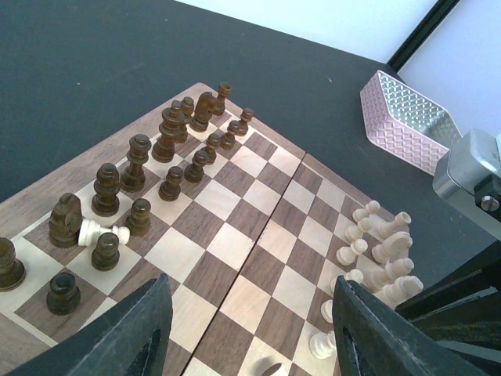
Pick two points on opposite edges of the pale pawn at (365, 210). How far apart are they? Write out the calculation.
Physical size ≈ 2.8 cm
Edge pixels: (353, 217), (379, 204)
Apparent size = √((379 - 353)² + (217 - 204)²) = 29 px
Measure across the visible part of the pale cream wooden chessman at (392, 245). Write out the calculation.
Physical size ≈ 3.8 cm
Edge pixels: (374, 257), (409, 235)
Apparent size = √((409 - 374)² + (257 - 235)²) = 41 px
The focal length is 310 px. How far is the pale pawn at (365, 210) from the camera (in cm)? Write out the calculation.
Depth = focal length × physical size / apparent size = 310 × 2.8 / 29 = 29.9 cm
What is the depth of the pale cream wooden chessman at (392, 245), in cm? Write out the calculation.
Depth = focal length × physical size / apparent size = 310 × 3.8 / 41 = 28.7 cm
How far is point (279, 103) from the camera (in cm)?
43.6
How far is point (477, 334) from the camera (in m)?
0.138
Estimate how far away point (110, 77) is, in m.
0.322
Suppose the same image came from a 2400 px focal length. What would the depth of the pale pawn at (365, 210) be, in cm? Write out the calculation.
Depth = focal length × physical size / apparent size = 2400 × 2.8 / 29 = 231.7 cm
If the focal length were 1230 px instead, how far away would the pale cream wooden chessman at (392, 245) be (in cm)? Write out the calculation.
Depth = focal length × physical size / apparent size = 1230 × 3.8 / 41 = 114.0 cm
